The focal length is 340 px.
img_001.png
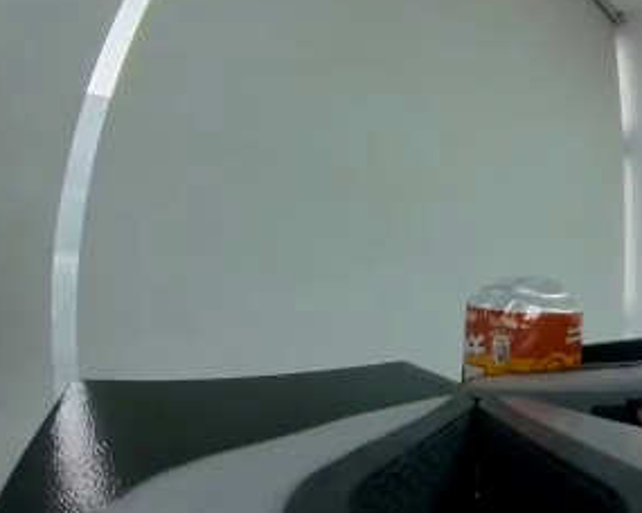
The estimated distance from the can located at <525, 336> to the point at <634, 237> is 61.9 in.
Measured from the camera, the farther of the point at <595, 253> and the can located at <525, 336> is the point at <595, 253>.
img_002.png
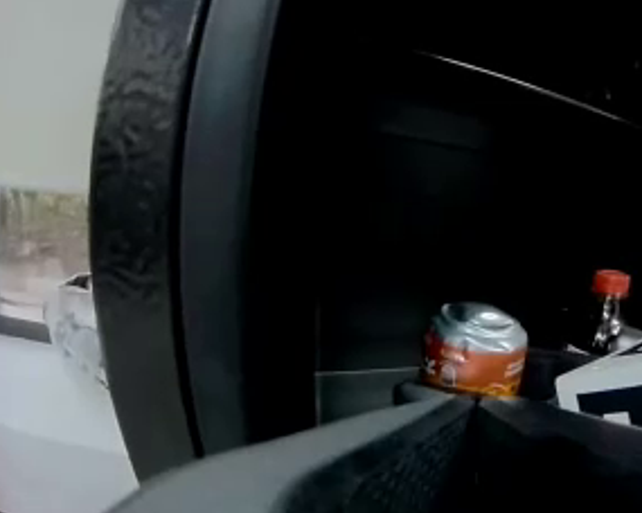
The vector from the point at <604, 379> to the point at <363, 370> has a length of 13.4 in.
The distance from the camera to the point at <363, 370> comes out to 15.8 in.
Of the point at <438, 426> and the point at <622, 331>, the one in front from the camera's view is the point at <438, 426>.
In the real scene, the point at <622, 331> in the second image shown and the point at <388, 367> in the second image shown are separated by 10.5 in, point to point.
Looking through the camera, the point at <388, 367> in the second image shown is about 15.8 in away.
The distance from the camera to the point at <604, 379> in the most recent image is 3.1 in.
